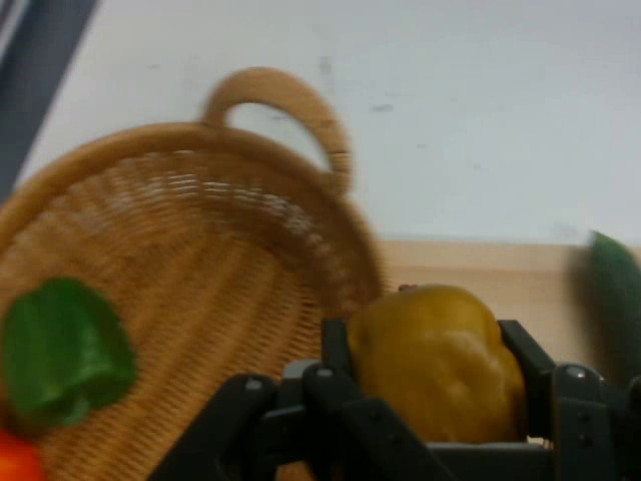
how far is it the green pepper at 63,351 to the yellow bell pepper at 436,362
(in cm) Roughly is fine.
Best guess: 27 cm.
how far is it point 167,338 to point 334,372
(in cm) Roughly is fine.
Best guess: 30 cm.
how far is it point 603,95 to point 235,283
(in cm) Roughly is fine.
Best guess: 33 cm.
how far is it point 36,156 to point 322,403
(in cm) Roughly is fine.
Best guess: 44 cm.
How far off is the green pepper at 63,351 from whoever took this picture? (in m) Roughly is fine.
It's about 0.35 m away.
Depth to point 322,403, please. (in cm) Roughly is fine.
12 cm from the camera.
